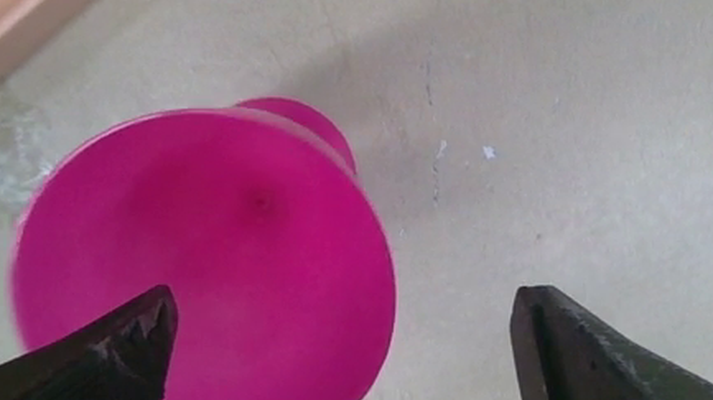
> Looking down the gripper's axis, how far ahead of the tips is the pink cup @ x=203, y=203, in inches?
2.7
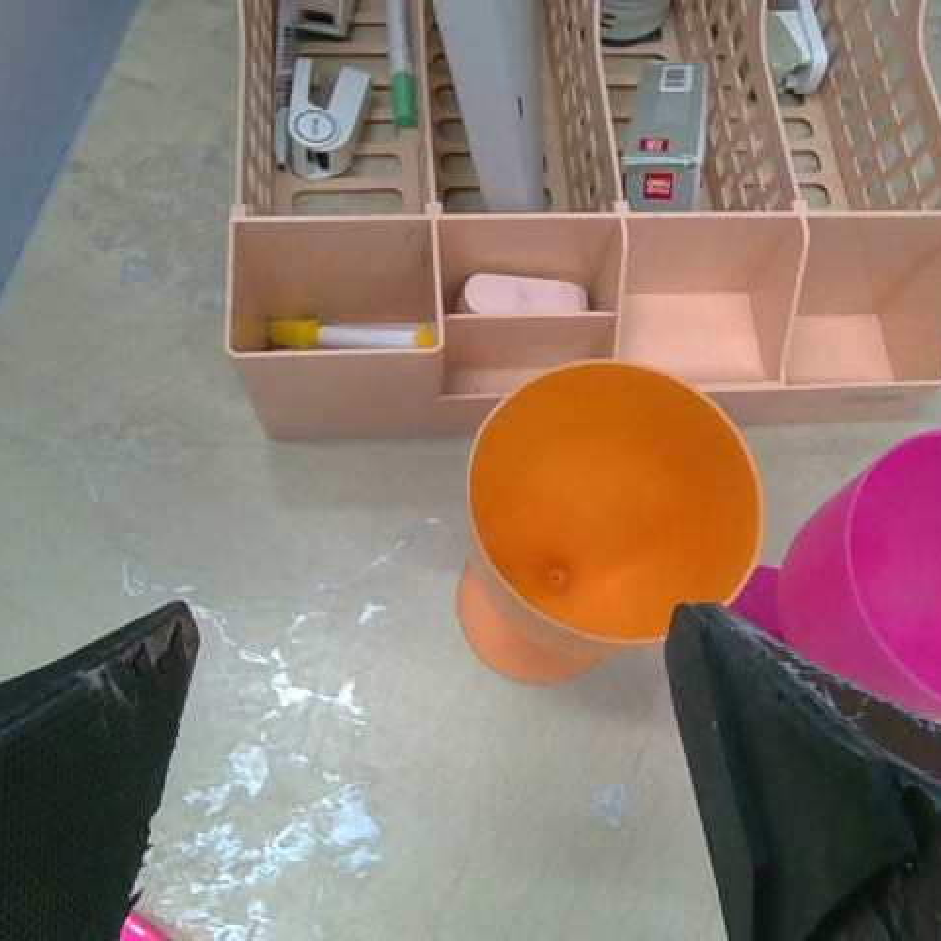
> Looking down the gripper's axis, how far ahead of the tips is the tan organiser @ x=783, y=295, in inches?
9.4
